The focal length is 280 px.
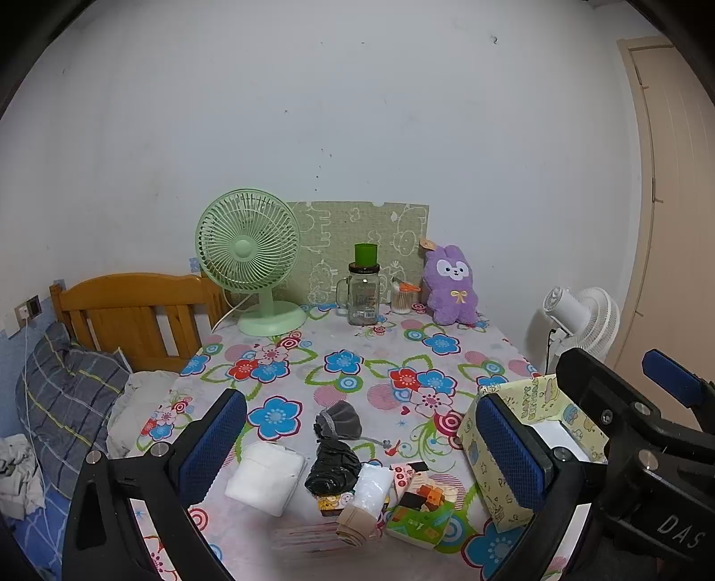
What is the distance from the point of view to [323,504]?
0.769ft

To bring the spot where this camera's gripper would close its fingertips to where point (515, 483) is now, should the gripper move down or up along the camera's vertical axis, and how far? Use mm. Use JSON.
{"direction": "down", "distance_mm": 22}

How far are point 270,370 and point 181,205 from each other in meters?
0.560

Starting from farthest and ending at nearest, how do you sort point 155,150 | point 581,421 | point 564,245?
point 564,245 > point 155,150 > point 581,421

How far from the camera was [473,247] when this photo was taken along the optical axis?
2.480 ft

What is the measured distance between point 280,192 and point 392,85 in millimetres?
433

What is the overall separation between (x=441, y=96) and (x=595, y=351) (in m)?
0.858

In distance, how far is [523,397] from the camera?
0.999 ft

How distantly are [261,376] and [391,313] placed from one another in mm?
385

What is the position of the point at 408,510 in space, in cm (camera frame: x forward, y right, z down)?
(22.0, 4.8, 19.7)

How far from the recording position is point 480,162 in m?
0.653

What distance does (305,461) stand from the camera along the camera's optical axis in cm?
30.7

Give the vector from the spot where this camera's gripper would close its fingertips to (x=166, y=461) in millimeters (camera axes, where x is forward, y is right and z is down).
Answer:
(-74, -56, 8)

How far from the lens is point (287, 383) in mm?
455

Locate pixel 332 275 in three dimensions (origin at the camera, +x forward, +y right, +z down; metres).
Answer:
(0.762, -0.078, -0.104)

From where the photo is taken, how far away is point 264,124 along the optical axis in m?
0.570

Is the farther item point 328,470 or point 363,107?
point 363,107

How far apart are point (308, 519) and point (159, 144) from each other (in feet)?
3.127

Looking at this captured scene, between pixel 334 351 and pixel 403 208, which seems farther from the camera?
pixel 403 208

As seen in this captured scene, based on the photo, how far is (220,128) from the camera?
0.555 metres

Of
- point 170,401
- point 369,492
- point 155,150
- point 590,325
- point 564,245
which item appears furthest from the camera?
point 564,245

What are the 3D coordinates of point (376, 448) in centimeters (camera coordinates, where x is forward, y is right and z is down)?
(33.1, 2.0, 17.9)

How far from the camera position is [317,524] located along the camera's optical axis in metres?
0.228

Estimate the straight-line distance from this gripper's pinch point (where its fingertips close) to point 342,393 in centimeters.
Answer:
32.1

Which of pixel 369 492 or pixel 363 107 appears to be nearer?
pixel 369 492

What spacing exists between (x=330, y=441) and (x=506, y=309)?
31.13 inches

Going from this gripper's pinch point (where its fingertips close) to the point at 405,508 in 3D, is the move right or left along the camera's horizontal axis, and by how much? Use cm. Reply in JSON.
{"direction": "right", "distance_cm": 4.6}
